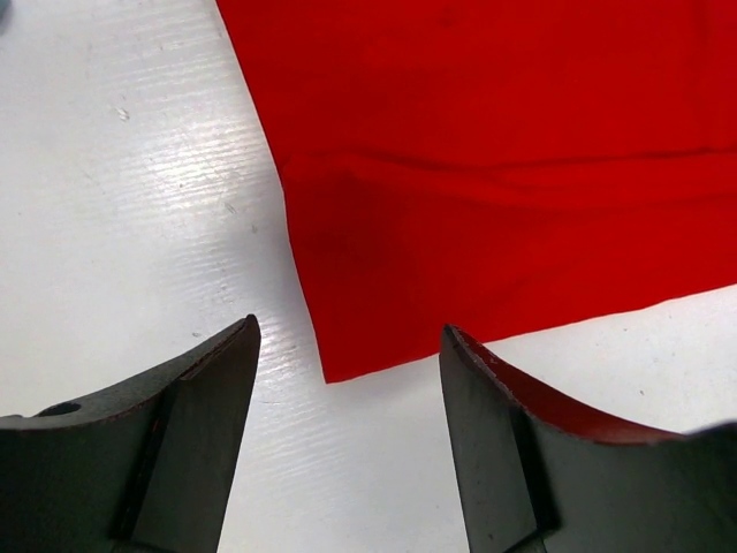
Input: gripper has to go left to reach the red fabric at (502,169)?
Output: Nope
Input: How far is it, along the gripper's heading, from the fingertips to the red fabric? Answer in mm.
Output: Approximately 128 mm
